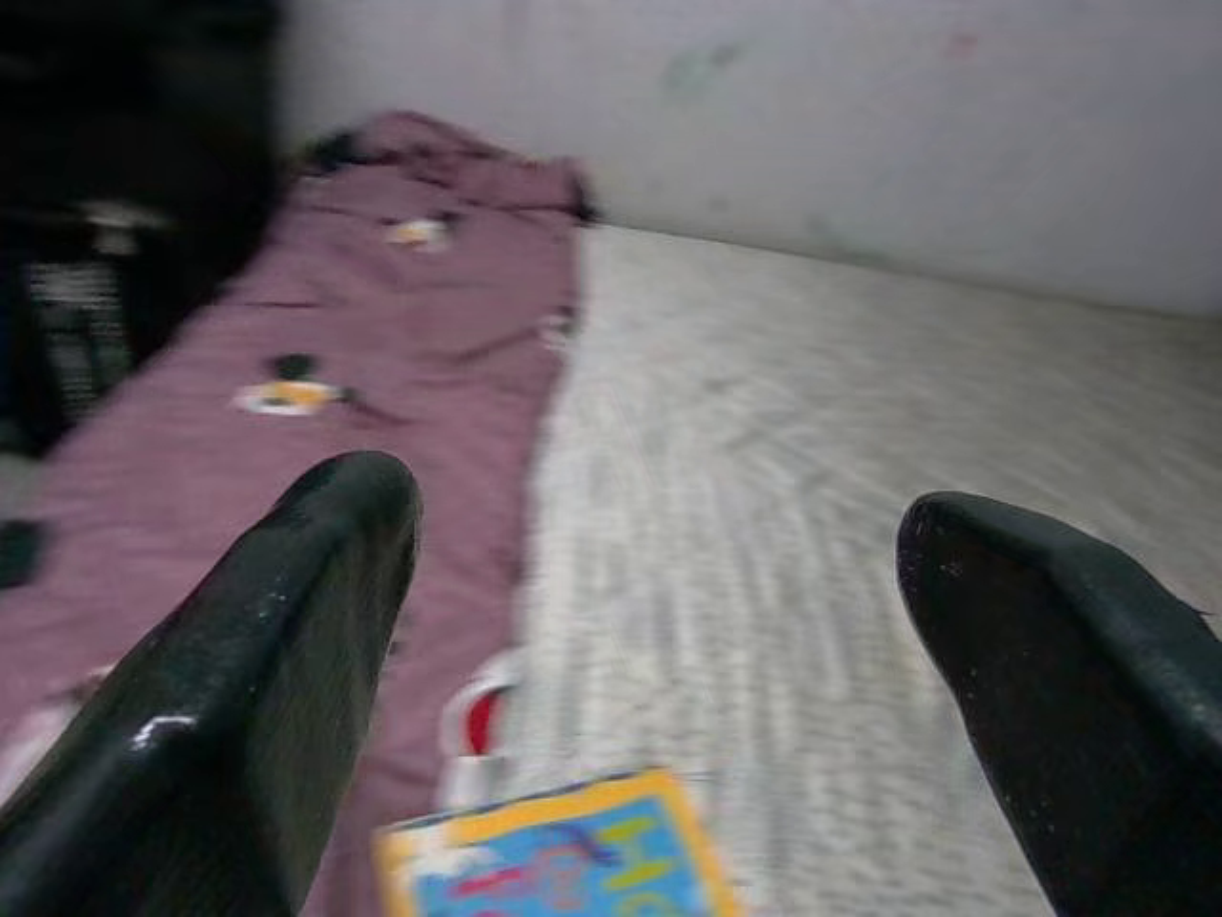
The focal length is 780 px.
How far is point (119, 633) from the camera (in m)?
0.515
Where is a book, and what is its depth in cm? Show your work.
Position in the image: (556, 854)
Edge pixels: (380, 842), (711, 842)
Span in the image = 711 - 380 = 331 px
True span ≈ 19.6 cm
Distance = focal length × true span / span in the image = 780 × 19.6 / 331 = 46.2 cm
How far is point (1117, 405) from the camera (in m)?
1.138
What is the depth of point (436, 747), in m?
0.482
